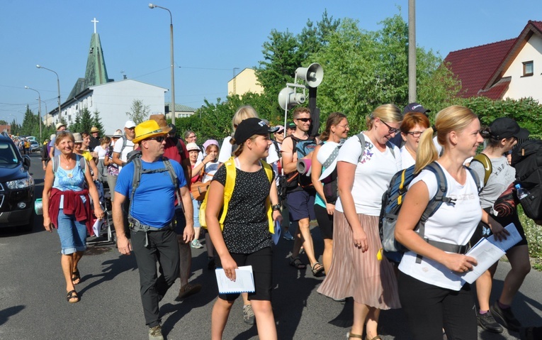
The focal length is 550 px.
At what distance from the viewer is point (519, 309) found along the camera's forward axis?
5.46 metres

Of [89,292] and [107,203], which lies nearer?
[89,292]

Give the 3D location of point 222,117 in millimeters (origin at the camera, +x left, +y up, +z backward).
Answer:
(2949, 3162, -33188)

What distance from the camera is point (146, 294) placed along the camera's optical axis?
15.9 feet

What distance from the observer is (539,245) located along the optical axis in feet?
25.3

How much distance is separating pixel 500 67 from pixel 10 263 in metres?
28.5

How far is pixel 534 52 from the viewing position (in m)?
29.0

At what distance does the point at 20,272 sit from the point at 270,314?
4.91 m

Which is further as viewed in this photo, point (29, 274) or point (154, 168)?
point (29, 274)

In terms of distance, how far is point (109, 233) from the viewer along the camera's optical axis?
888 centimetres

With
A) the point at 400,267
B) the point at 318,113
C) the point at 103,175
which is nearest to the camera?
the point at 400,267

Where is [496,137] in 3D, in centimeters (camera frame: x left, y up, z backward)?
(-192, 28, -469)

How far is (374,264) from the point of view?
4266mm

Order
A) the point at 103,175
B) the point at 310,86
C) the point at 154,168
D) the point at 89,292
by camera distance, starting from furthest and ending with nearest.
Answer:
1. the point at 103,175
2. the point at 310,86
3. the point at 89,292
4. the point at 154,168

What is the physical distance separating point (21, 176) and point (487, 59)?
103ft

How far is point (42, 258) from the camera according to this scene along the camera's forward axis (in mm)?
8281

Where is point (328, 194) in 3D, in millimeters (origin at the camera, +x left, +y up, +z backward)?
(-586, -253, -5621)

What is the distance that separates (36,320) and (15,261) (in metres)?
3.08

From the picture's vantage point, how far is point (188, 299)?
6.07m

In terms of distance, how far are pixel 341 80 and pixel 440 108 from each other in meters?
4.35

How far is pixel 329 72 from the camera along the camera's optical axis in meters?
25.8

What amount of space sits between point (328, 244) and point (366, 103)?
58.6 feet

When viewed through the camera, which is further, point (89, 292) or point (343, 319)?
point (89, 292)
